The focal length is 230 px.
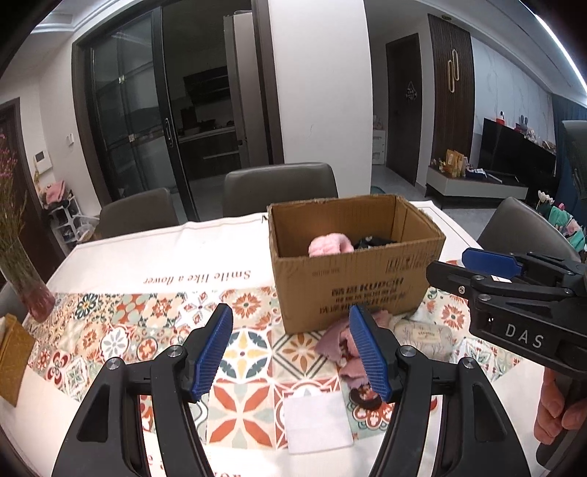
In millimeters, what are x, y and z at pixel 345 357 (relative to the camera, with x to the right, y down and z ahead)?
(79, 157, 295)

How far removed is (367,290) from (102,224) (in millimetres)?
949

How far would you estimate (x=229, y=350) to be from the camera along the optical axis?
1.049 ft

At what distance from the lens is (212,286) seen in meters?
0.439

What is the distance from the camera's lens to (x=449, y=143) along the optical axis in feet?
6.413

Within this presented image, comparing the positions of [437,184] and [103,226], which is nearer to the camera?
[103,226]

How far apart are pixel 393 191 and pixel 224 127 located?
2.553 metres

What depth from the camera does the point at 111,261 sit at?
1.785ft

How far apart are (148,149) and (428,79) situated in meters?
2.891

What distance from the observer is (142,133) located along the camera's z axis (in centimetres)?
122.6

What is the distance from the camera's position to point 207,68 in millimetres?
2379

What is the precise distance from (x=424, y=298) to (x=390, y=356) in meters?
0.361

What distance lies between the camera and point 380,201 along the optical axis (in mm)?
371

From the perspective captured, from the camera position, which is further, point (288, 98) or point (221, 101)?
point (221, 101)

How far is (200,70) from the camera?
7.822 feet

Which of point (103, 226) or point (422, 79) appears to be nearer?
point (103, 226)

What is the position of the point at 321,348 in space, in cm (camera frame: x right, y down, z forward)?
(4.3, 13.6, 29.1)
